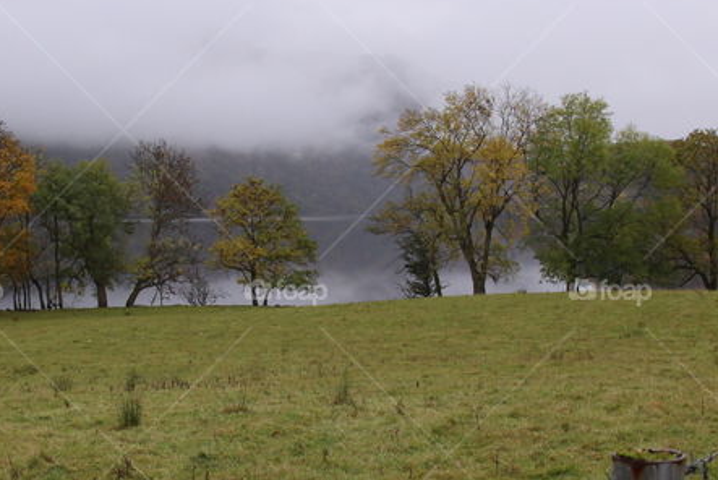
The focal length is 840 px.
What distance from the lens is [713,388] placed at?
56.8ft

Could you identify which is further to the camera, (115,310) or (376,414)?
(115,310)

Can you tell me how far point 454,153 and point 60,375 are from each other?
33576 mm

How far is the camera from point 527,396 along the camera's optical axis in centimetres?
1659

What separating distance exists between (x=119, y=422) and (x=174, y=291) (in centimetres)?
4418

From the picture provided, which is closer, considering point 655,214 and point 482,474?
point 482,474

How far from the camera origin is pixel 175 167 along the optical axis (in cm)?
5619

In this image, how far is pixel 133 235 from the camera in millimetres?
56890

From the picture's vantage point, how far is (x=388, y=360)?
2321cm

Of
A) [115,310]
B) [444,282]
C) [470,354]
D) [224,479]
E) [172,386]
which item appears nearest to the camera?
[224,479]

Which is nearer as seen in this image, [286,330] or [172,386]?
[172,386]

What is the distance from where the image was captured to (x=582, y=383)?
59.4 ft

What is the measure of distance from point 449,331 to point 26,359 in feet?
46.3

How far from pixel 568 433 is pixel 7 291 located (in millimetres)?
47005

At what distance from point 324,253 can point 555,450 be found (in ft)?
129

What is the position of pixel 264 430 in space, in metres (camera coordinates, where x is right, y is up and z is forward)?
(-1.52, -3.09, 13.28)

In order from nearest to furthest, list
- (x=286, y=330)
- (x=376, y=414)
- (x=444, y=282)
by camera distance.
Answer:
(x=376, y=414) < (x=286, y=330) < (x=444, y=282)

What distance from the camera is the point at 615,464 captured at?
2.17 m

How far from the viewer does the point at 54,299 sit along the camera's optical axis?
57.3 m

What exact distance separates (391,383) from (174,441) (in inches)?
281

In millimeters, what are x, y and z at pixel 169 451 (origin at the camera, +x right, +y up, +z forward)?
(-2779, -3107, 11848)

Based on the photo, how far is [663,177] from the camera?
186ft

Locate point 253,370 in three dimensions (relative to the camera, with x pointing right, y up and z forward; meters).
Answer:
(-2.71, -3.36, 21.13)
